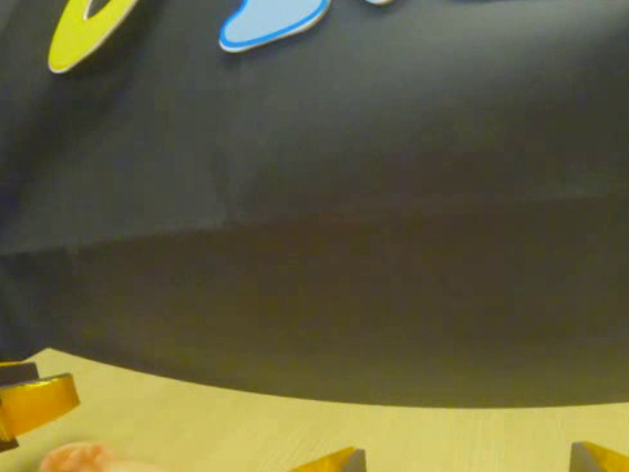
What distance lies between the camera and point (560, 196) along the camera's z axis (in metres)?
0.233

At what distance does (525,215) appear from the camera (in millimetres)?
246

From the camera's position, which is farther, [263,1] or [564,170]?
[263,1]

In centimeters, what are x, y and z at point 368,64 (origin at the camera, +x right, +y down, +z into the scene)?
(2.9, -14.2, 27.8)

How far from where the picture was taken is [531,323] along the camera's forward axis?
26.0 centimetres

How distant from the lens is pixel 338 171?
0.984 feet

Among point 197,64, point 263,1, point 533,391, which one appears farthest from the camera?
point 197,64

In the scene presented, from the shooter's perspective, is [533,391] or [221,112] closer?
[533,391]

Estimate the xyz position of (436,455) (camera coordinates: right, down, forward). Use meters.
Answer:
(0.076, 0.179, 0.247)

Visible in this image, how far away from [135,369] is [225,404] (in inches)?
6.26

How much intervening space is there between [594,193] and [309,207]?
0.207 meters

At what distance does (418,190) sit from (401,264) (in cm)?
6.2

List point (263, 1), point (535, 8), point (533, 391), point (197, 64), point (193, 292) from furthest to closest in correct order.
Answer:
1. point (193, 292)
2. point (197, 64)
3. point (263, 1)
4. point (533, 391)
5. point (535, 8)

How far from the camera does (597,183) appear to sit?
0.719 feet

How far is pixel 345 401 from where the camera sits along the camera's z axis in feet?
1.152

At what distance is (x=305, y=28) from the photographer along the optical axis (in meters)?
0.300

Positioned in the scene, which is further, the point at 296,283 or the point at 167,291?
the point at 167,291

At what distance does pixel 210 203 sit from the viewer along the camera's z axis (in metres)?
0.362

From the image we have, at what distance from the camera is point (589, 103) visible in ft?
0.691

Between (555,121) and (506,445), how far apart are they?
0.868ft

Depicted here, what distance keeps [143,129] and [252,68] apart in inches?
5.82

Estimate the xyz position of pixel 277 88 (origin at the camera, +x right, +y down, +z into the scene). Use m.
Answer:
(-0.039, -0.134, 0.316)

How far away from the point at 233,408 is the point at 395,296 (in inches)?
8.34
